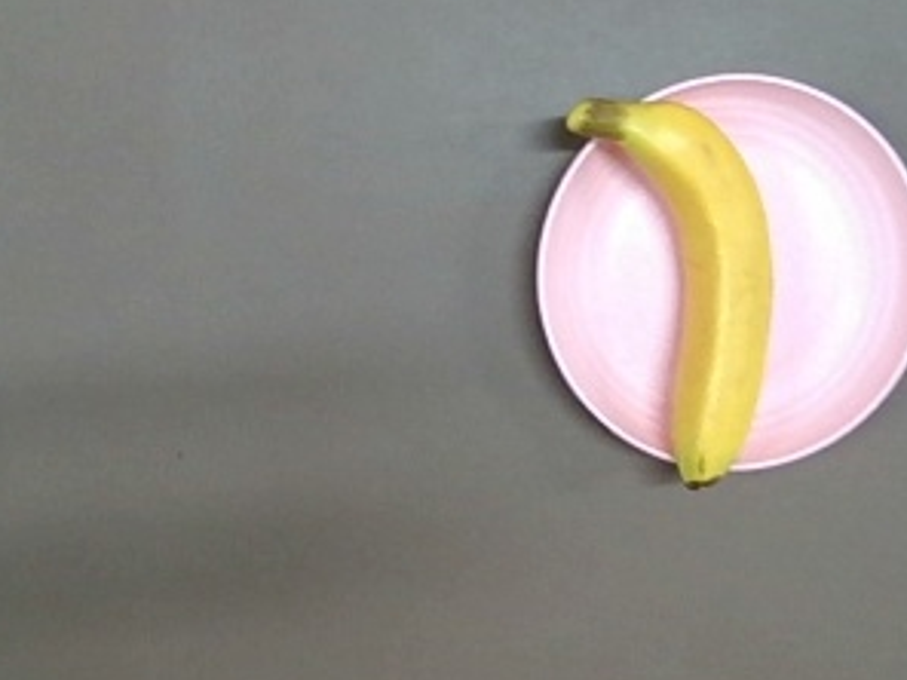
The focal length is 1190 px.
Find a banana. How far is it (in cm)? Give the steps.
Pixel: (678, 148)
Edge pixels: (645, 101), (750, 431)
Size in pixels = √((750 − 645)² + (431 − 101)²) = 346 px
Physical size ≈ 16.7 cm
Distance from the camera = focal length × physical size / size in pixels = 1190 × 16.7 / 346 = 57.4 cm
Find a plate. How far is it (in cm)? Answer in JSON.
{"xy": [841, 200], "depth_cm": 60.0}
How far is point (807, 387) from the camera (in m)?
0.608
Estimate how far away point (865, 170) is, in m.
0.595
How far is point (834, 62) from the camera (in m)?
0.600
